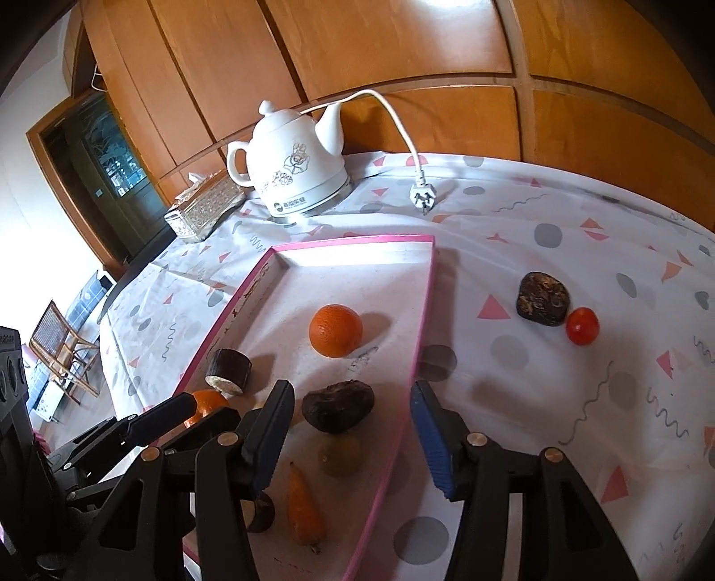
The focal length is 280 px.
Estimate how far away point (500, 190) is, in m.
0.295
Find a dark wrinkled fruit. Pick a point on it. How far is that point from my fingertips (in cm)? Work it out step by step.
Where the fingertips would meet: at (353, 388), depth ≈ 12.9 cm
Dark wrinkled fruit: at (336, 408), depth ≈ 14.7 cm
Forward = object depth - fingertip depth = 14.7 - 12.9 = 1.8 cm
Right of the fingertips ≈ -0.9 cm
Down from the fingertips ≈ 1.7 cm
Distance = √(forward² + right² + down²) = √(1.8² + (-0.9)² + 1.7²) = 2.6 cm
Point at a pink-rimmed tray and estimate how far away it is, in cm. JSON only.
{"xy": [380, 277], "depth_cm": 25.0}
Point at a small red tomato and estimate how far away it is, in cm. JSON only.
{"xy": [582, 323], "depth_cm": 14.4}
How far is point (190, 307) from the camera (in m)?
0.343
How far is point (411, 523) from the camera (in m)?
0.118
